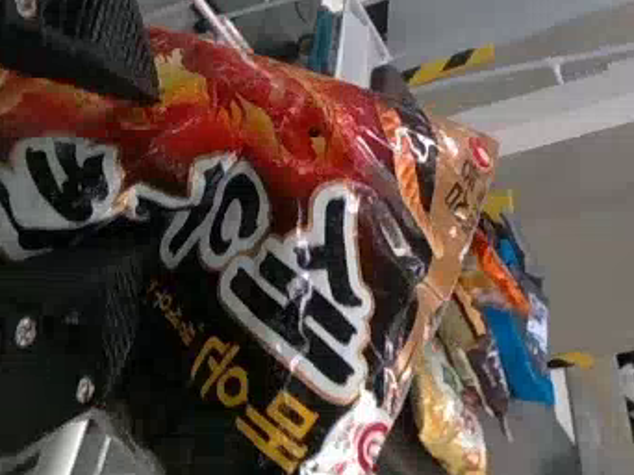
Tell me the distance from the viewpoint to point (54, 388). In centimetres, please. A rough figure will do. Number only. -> 14
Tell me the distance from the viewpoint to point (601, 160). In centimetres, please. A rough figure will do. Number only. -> 168
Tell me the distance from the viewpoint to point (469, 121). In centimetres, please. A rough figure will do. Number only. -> 27
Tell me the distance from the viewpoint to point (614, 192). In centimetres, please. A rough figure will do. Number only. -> 173
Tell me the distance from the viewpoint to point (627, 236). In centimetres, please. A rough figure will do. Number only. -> 180
